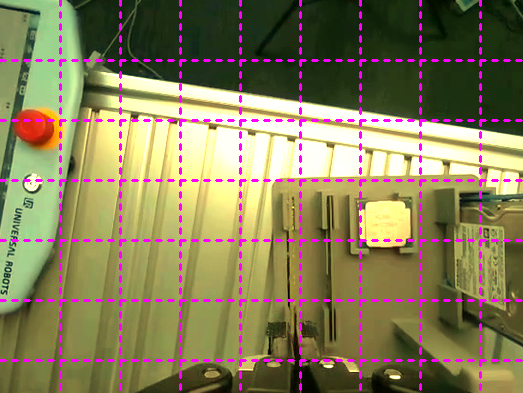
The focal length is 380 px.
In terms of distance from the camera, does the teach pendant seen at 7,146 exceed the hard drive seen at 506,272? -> Yep.
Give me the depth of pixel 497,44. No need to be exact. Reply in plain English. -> It's roughly 1.23 metres from the lens.
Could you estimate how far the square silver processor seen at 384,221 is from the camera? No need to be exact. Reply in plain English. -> Looks like 0.36 metres.
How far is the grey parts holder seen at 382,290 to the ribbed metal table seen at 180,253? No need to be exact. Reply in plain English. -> Straight line: 0.20 metres.
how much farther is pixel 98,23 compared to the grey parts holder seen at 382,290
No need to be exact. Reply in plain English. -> Roughly 0.88 metres farther from the camera.
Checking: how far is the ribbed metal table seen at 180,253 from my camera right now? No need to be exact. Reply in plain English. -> Maybe 0.38 metres.
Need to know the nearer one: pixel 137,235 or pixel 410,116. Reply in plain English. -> Going with pixel 137,235.
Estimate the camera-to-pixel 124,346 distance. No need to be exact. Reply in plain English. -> Depth: 0.37 metres.
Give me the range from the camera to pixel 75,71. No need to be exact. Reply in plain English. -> Its depth is about 0.35 metres.
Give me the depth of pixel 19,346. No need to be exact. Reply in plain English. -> About 0.37 metres.
